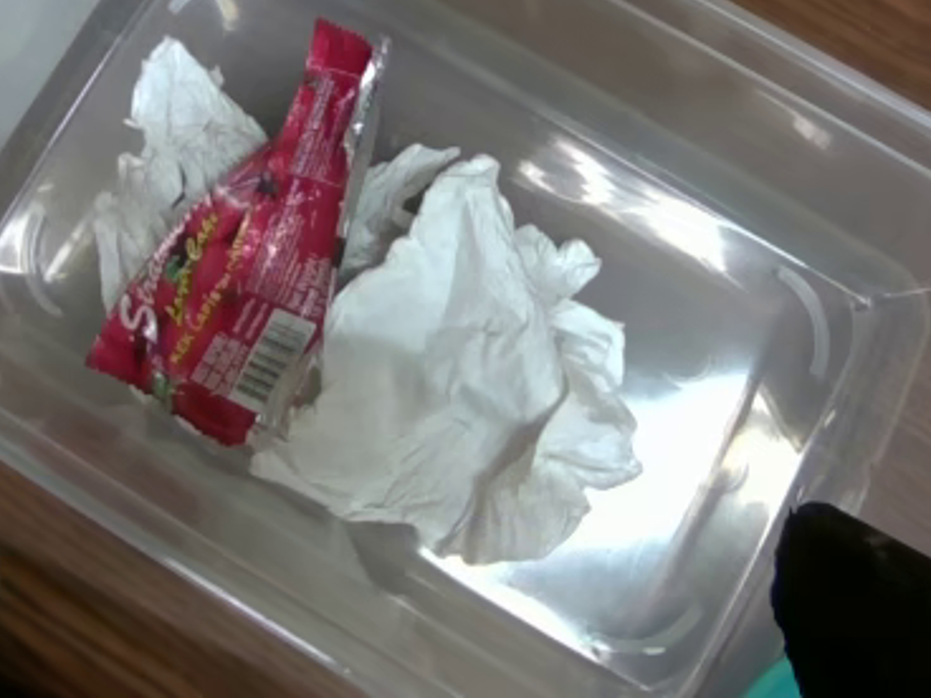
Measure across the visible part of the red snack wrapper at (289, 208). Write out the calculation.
Actual size: about 12.6 cm
Edge pixels: (168, 406), (375, 70)
Apparent size = sqrt((375 - 168)^2 + (406 - 70)^2) = 395 px
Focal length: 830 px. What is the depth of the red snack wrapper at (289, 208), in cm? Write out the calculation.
Depth = focal length * actual size / apparent size = 830 * 12.6 / 395 = 26.5 cm
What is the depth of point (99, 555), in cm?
28.6
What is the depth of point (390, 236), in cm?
27.4
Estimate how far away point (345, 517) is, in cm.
27.2
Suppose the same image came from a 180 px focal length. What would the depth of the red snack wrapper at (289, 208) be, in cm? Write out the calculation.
Depth = focal length * actual size / apparent size = 180 * 12.6 / 395 = 5.7 cm
